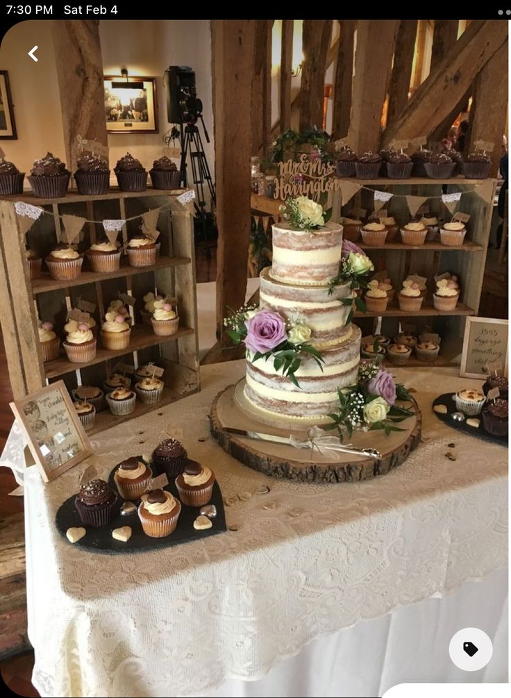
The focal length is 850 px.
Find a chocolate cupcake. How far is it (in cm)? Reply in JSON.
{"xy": [96, 503], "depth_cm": 152.9}
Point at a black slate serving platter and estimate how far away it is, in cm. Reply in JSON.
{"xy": [133, 521], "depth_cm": 155.8}
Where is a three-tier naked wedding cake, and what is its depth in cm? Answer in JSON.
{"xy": [318, 314], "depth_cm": 171.9}
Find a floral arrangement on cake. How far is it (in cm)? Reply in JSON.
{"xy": [272, 338], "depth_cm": 167.1}
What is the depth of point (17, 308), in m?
1.773
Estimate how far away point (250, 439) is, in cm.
175.6
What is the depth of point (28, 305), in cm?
173.3
